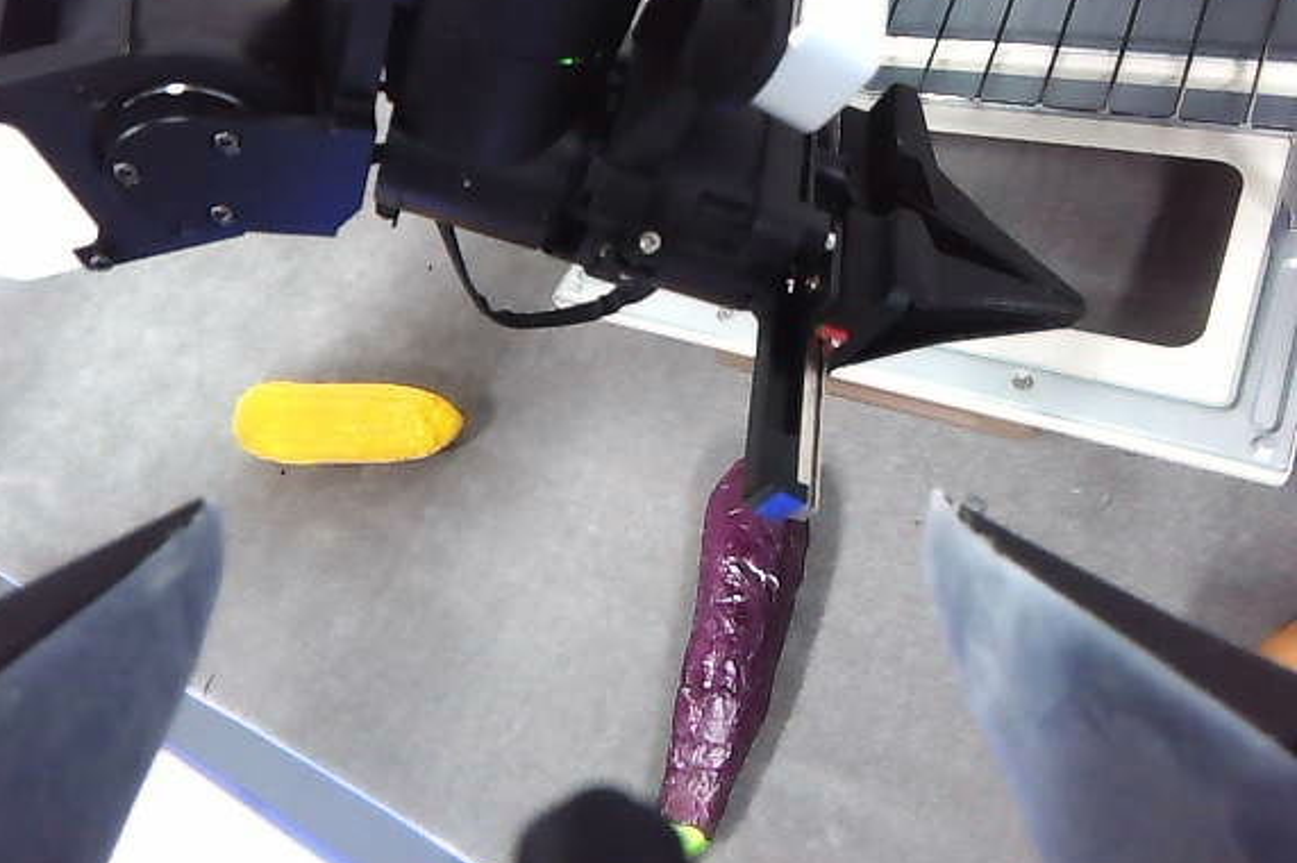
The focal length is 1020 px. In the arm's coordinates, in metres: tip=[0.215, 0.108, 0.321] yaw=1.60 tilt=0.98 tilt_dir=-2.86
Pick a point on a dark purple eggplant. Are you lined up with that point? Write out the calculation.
Dark purple eggplant: pixel (741, 652)
Spot straight below the gripper: (870, 821)
Offset right in the picture ≈ -0.035 m
Offset up in the picture ≈ 0.054 m
Picture right, in the arm's axes = (cos(yaw), sin(yaw)) = (cos(1.60), sin(1.60)) = (-0.029, 1.000)
Picture up, in the arm's axes = (-sin(yaw), cos(yaw)) = (-1.000, -0.029)
Move = offset right × picture right + offset up × picture up = -0.035 × (-0.029, 1.000) + 0.054 × (-1.000, -0.029) = (-0.053, -0.037) m
New position = tip + move = (0.215, 0.108) + (-0.053, -0.037) = (0.162, 0.071) m
Length of the move = √((-0.053)² + (-0.037)²) = 0.065 m
Lined up (within 0.02 m)? 0.065 ≥ 0.02, so no
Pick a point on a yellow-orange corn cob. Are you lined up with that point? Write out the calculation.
Yellow-orange corn cob: pixel (348, 423)
Spot straight below the gripper: (870, 821)
Offset right in the picture ≈ -0.225 m
Offset up in the picture ≈ 0.182 m
Picture right, in the arm's axes = (cos(yaw), sin(yaw)) = (cos(1.60), sin(1.60)) = (-0.029, 1.000)
Picture up, in the arm's axes = (-sin(yaw), cos(yaw)) = (-1.000, -0.029)
Move = offset right × picture right + offset up × picture up = -0.225 × (-0.029, 1.000) + 0.182 × (-1.000, -0.029) = (-0.175, -0.230) m
New position = tip + move = (0.215, 0.108) + (-0.175, -0.230) = (0.040, -0.122) m
Length of the move = √((-0.175)² + (-0.230)²) = 0.289 m
Lined up (within 0.02 m)? 0.289 ≥ 0.02, so no
